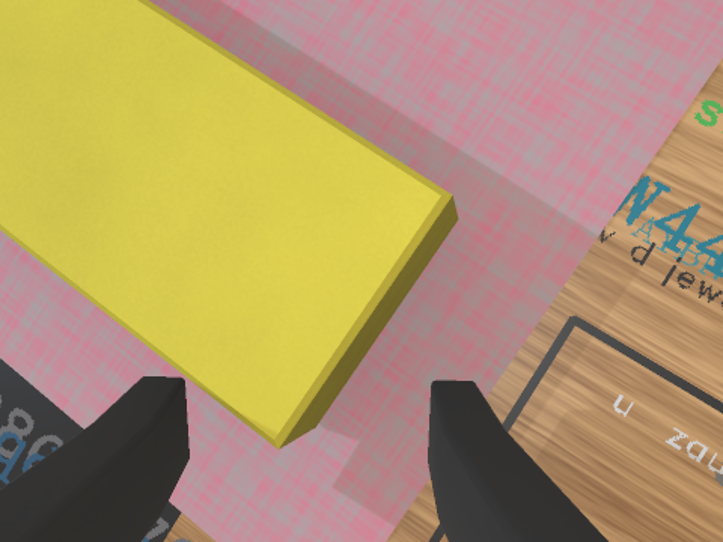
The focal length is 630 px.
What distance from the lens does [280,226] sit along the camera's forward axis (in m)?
0.119

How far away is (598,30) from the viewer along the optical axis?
0.140 meters

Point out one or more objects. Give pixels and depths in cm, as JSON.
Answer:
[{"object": "block", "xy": [169, 188], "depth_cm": 12.4}]

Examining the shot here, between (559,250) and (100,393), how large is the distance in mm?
115

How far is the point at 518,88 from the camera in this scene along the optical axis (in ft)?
0.466

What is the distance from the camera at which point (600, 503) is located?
0.132 m

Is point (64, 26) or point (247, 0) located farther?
point (247, 0)

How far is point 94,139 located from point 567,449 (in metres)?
0.118

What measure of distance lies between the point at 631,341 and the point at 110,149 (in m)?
0.115

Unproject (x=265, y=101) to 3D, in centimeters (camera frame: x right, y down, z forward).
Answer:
(-1.9, -3.3, 12.2)

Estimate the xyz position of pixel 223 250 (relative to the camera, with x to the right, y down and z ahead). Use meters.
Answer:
(-0.026, -0.004, 0.121)

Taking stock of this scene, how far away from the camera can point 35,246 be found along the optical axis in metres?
0.129

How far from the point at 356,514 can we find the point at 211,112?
0.301 ft

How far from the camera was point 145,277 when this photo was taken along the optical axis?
12.4 centimetres

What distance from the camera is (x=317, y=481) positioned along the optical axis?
0.143 m

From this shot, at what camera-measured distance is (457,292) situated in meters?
0.141

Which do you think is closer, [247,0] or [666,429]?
[666,429]

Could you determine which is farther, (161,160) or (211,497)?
(211,497)
